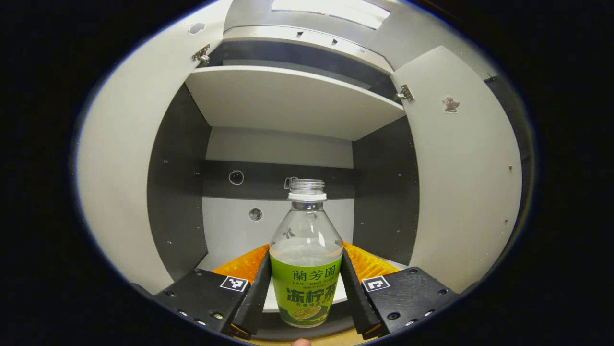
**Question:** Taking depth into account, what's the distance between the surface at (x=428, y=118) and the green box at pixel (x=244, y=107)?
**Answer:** No green box in view, so I can't say.

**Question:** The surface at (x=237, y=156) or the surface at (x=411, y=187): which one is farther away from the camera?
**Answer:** the surface at (x=237, y=156)

